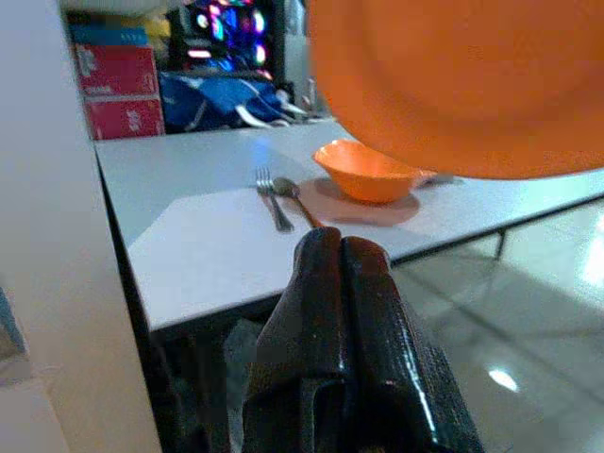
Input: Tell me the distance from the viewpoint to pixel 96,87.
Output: Approx. 0.836 m
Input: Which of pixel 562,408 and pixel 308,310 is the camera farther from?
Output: Pixel 562,408
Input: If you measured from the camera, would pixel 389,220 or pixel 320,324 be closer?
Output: Pixel 320,324
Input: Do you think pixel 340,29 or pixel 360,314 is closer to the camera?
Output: Pixel 360,314
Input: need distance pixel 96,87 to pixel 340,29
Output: Approx. 0.787 m
